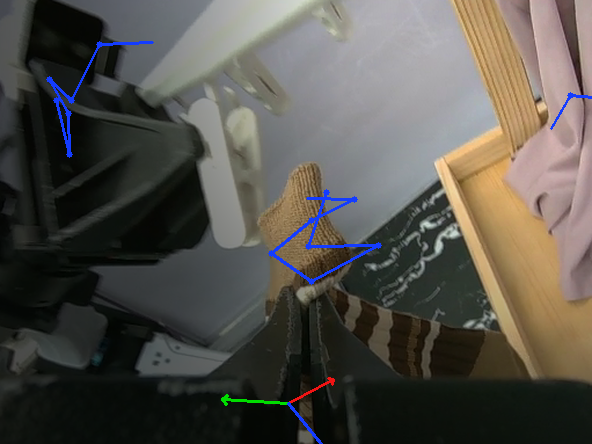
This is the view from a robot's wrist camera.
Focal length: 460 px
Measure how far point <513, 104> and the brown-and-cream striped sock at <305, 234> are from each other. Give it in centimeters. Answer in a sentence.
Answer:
I get 51.2 centimeters.
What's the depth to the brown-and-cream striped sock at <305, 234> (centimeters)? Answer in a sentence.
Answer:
The depth is 14.0 centimeters.
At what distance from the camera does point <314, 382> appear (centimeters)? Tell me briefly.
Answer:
Around 7.4 centimeters.
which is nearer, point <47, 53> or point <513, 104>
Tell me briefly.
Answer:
Point <47, 53>, by the look of it.
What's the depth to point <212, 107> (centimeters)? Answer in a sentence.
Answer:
Its depth is about 16.3 centimeters.
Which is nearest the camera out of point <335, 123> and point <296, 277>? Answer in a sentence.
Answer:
That would be point <296, 277>.
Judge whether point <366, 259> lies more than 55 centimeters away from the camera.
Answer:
Yes.
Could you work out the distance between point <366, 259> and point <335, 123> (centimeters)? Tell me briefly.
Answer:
About 21.3 centimeters apart.
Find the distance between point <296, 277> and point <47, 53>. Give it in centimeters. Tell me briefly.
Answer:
About 20.8 centimeters.
